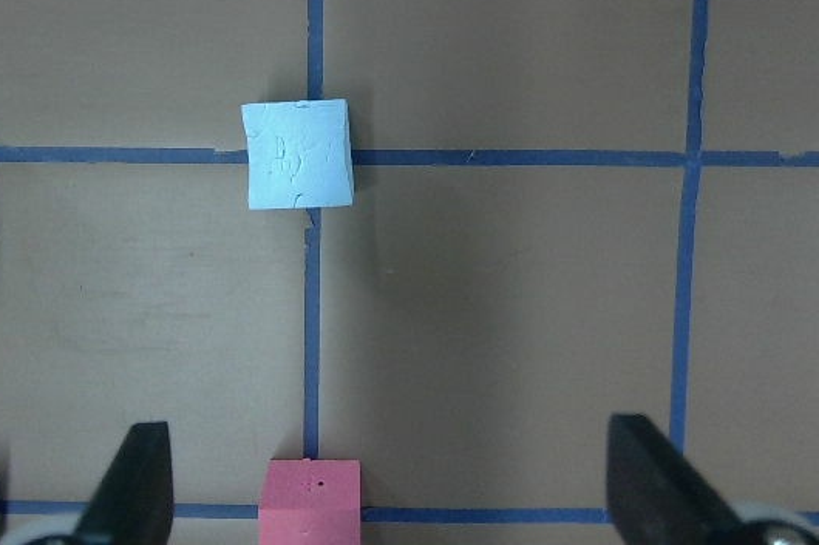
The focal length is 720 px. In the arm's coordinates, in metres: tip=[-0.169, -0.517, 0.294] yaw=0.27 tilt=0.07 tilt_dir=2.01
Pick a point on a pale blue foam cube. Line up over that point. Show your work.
Pale blue foam cube: at (299, 139)
Where the gripper would land: (358, 247)
Error right in the picture ≈ -0.033 m
Error up in the picture ≈ 0.068 m
Picture right, in the arm's axes = (cos(yaw), sin(yaw)) = (cos(0.27), sin(0.27)) = (0.964, 0.267)
Picture up, in the arm's axes = (-sin(yaw), cos(yaw)) = (-0.267, 0.964)
Move = error right × picture right + error up × picture up = -0.033 × (0.964, 0.267) + 0.068 × (-0.267, 0.964) = (-0.050, 0.057) m
New position = tip + move = (-0.169, -0.517) + (-0.050, 0.057) = (-0.219, -0.460) m
Length of the move = √((-0.050)² + 0.057²) = 0.076 m
Lined up before moving (within 0.02 m)? 0.076 ≥ 0.02, so no
